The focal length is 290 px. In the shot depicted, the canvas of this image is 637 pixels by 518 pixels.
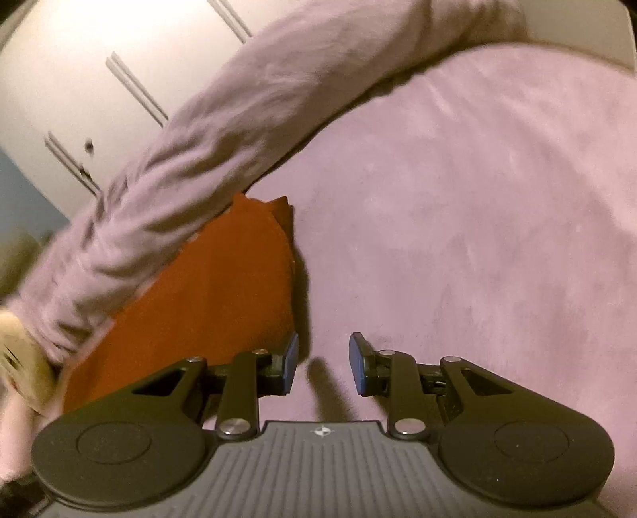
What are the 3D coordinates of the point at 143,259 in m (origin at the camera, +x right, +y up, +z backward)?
(-0.287, 0.015, -0.417)

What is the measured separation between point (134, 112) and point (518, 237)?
2.323 meters

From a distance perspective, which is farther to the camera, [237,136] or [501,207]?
[237,136]

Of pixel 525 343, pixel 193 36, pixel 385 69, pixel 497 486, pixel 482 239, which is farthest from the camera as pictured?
pixel 193 36

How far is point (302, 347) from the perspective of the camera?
0.190 meters

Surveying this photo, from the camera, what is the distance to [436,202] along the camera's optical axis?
20.0 centimetres

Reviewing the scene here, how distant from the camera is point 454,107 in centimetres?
26.1

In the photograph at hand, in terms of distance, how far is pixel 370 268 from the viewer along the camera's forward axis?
198 mm

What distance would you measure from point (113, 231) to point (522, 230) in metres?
0.565

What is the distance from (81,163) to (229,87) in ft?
7.353

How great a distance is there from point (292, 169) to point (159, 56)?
1987 mm

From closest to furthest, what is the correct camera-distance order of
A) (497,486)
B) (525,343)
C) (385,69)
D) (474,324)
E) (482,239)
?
(497,486) < (525,343) < (474,324) < (482,239) < (385,69)

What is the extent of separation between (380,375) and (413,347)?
6.4 cm

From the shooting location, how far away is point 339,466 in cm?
4.6

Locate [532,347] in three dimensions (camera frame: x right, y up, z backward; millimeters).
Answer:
(97, -36, -110)

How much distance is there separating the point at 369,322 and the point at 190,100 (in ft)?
1.402

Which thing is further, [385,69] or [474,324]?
[385,69]

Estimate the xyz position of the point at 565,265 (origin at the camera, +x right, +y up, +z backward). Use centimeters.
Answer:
(12.8, 0.2, -11.8)

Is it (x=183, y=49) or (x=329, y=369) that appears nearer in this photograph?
(x=329, y=369)

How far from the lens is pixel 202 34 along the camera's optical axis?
1.404m

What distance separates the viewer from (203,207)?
15.73 inches

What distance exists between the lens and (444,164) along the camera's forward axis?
221mm

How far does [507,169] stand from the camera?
17.9 cm
